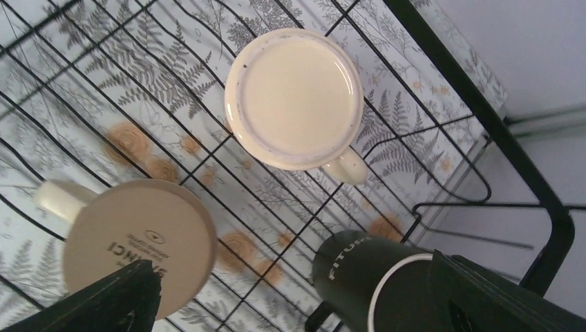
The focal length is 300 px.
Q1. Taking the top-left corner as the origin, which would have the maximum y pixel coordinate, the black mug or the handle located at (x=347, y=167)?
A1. the black mug

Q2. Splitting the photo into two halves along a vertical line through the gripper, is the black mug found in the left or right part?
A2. right

